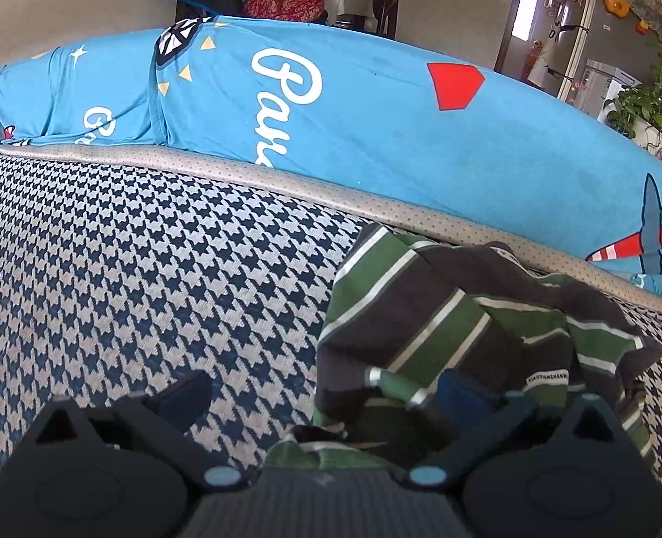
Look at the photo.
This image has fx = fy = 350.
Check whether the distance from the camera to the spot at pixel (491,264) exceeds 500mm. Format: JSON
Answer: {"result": false}
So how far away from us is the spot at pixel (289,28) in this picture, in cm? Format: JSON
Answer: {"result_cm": 31.8}
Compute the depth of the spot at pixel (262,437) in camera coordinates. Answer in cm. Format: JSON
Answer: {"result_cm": 19.3}
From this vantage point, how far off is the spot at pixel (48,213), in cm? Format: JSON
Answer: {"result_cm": 31.0}
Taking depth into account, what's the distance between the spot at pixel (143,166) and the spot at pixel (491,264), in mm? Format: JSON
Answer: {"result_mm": 401}
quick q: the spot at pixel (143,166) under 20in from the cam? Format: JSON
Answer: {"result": true}
